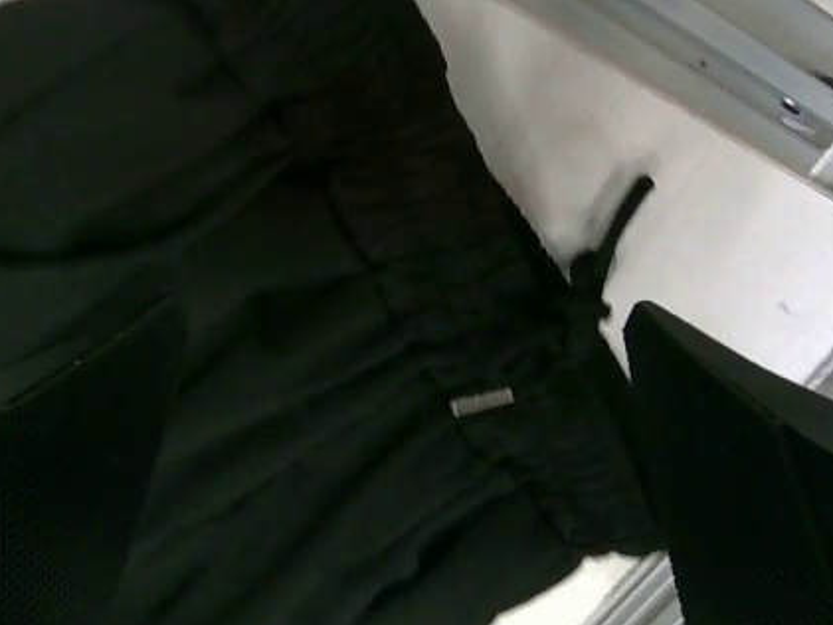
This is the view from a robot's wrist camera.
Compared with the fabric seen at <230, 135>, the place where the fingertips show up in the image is lower.
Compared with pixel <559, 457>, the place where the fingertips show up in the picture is higher.
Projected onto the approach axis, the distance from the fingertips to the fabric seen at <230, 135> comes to 7.3 centimeters.
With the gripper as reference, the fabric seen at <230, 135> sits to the left.
